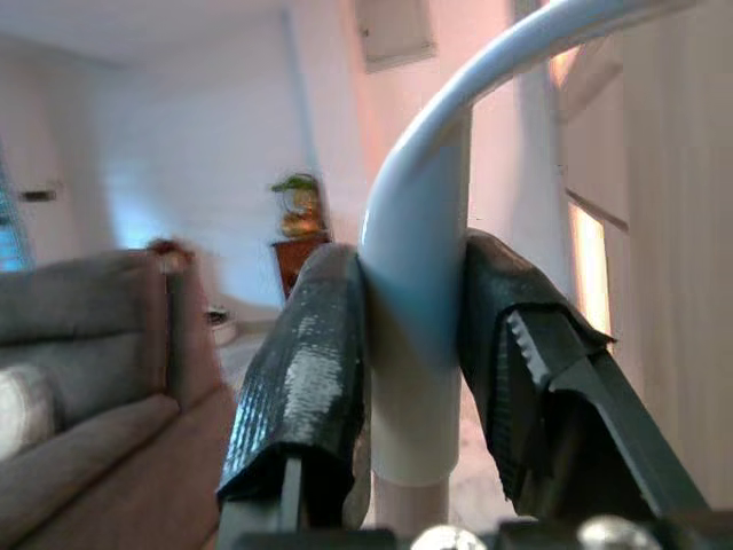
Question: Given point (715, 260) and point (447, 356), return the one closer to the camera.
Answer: Point (447, 356).

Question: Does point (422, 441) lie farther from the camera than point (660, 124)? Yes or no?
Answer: No.

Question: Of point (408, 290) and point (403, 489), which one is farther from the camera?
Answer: Point (403, 489).

